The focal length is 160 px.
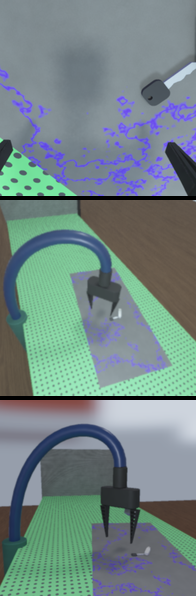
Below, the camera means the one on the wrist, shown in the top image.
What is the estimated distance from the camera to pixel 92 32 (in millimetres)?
112

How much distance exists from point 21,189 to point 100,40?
19.5cm

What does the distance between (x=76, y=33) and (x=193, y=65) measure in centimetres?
9.0

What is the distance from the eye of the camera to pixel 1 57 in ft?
0.386

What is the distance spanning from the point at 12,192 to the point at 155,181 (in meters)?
0.173

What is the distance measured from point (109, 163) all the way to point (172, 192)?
0.092 m

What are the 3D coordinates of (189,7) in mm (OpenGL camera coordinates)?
(60, 60, -106)

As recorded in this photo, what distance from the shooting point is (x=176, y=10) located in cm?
10.7

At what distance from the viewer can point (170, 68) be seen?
0.409 feet

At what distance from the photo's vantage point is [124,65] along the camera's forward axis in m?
0.123

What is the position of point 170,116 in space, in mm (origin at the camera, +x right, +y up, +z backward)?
(65, -17, -145)

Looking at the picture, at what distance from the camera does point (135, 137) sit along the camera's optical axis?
0.155 meters

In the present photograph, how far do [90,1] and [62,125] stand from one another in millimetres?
103

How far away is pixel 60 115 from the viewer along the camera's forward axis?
14.2 centimetres

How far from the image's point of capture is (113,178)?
0.597ft

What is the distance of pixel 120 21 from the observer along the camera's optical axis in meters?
0.109

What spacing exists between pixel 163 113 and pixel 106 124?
51mm

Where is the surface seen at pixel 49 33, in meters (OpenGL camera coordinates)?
(-0.035, 0.046, -0.111)
